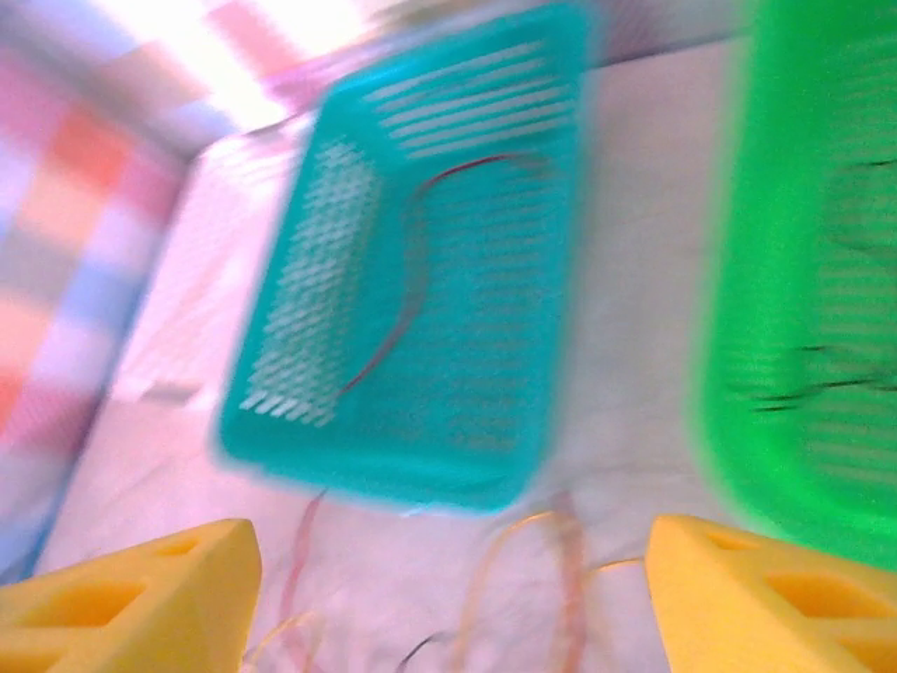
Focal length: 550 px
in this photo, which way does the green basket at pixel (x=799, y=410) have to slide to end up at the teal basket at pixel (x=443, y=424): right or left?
left

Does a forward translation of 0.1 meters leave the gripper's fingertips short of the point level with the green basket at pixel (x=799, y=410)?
Yes

